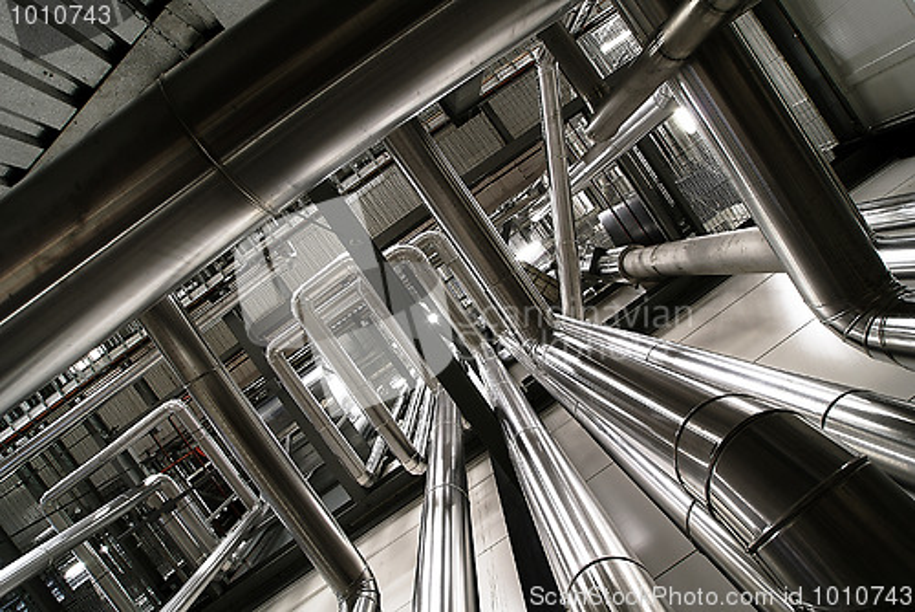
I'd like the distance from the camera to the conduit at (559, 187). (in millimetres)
4656 millimetres
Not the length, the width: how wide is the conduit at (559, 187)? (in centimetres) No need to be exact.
15 centimetres
